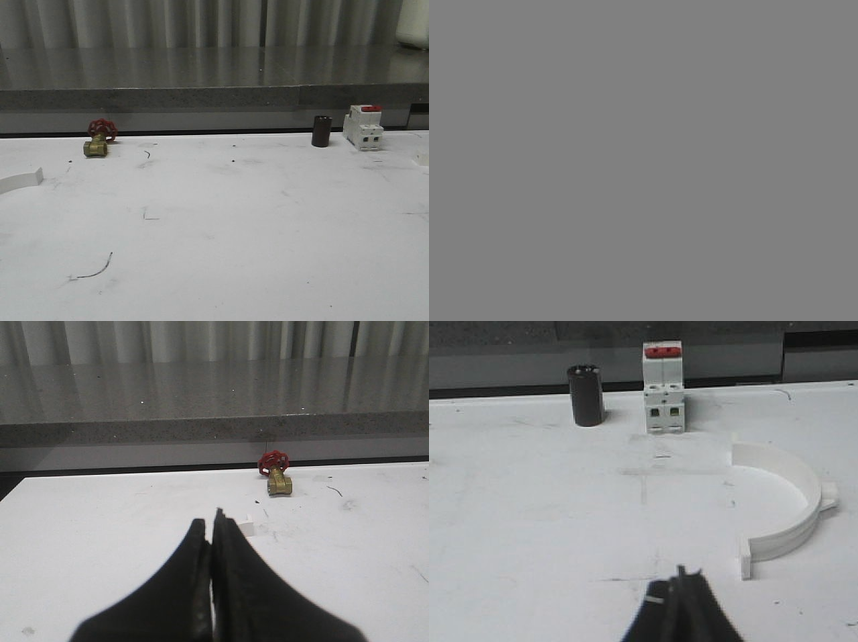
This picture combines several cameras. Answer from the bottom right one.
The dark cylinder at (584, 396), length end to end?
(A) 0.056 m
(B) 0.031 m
A
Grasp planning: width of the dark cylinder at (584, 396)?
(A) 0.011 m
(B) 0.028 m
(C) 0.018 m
B
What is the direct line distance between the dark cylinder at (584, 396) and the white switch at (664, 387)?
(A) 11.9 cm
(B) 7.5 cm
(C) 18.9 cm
B
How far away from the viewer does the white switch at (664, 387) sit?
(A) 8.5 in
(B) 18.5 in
B
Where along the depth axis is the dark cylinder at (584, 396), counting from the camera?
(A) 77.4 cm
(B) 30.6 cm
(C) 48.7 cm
C
